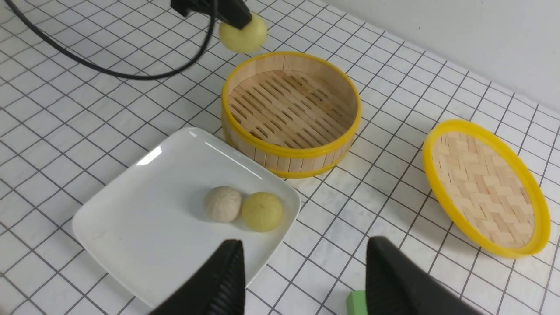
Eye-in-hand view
Input: Quick check: width of the steamer basket seen at 292,108 in centimeters? Return JSON.
Output: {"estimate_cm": 22.6}
